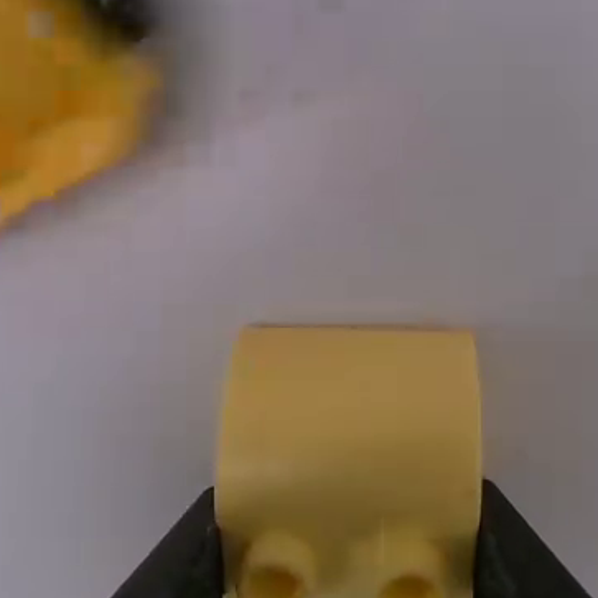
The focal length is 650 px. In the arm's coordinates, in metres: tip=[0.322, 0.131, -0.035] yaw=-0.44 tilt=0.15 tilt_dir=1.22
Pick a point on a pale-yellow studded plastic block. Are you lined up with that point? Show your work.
Pale-yellow studded plastic block: at (348, 407)
Spot straight below the gripper: (351, 519)
Offset right in the image ≈ 0.000 m
Offset up in the image ≈ 0.023 m
Image right, in the arm's axes = (cos(yaw), sin(yaw)) = (cos(-0.44), sin(-0.44)) = (0.905, -0.426)
Image up, in the arm's axes = (-sin(yaw), cos(yaw)) = (0.426, 0.905)
Move = offset right × image right + offset up × image up = 0.000 × (0.905, -0.426) + 0.023 × (0.426, 0.905) = (0.010, 0.021) m
Goal = tip + move = (0.322, 0.131) + (0.010, 0.021) = (0.332, 0.152) m
Distance to move = √(0.010² + 0.021²) = 0.023 m
Lined up (within 0.02 m)? 0.023 ≥ 0.02, so no
